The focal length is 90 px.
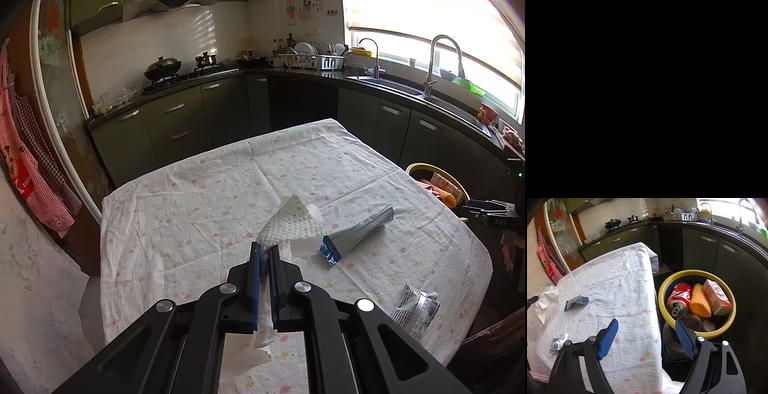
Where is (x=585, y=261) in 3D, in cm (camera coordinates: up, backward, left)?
(63.1, -130.9, 108.7)

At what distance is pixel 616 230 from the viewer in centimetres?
116.9

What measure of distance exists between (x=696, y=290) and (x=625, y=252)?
33.4cm

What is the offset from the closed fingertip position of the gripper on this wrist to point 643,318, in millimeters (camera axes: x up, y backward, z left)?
(0, -29, 7)

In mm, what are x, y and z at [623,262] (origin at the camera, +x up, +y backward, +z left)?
(129, -325, 84)

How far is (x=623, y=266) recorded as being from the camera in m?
0.30

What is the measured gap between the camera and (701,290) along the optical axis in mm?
246

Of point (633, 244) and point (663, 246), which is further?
point (663, 246)

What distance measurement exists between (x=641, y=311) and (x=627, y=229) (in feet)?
5.00

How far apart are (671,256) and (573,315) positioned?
1170mm

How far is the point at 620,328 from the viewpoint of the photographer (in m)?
0.15

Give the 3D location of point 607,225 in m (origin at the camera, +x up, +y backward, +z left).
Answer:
(1.239, -1.152, 0.691)

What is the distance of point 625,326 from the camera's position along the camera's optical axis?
155 mm

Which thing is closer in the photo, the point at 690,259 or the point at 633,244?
the point at 633,244

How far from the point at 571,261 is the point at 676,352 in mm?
1509

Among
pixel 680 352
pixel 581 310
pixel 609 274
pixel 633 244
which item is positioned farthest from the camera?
pixel 633 244

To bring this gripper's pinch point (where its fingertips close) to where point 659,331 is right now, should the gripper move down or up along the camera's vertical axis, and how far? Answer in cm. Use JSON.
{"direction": "down", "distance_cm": 2.2}

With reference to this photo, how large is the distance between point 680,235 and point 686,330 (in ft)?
2.92

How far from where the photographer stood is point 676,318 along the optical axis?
21.8cm

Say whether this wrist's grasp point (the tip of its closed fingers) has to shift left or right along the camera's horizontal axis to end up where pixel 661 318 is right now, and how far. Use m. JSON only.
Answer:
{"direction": "right", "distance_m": 0.035}

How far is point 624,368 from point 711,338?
0.575ft

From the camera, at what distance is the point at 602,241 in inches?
46.77

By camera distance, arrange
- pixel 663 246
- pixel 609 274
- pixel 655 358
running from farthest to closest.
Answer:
pixel 663 246 > pixel 609 274 > pixel 655 358

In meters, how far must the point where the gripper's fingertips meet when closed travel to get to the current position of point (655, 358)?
0.06

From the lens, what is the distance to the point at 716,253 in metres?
0.41

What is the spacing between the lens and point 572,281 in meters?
0.36

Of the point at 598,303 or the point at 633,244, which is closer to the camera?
the point at 598,303
